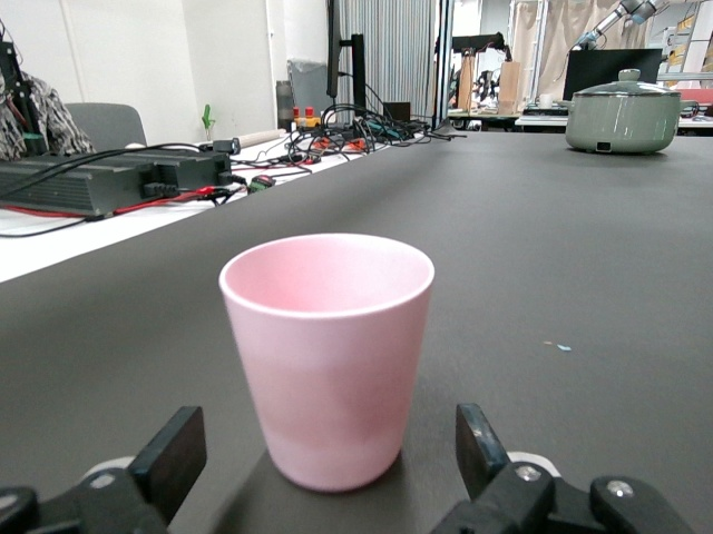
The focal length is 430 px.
Q: Which is nearer to the camera, would you say: the point at (508, 433) or the point at (90, 63)?
A: The point at (508, 433).
Q: Is the distance from the camera to the pale green pot smaller than the distance from the camera to the point at (450, 249)?
A: Nope.
Q: Which has the larger distance to the camera, the point at (349, 216) or the point at (95, 443)?
A: The point at (349, 216).
Q: pink cup visible?
A: Yep.
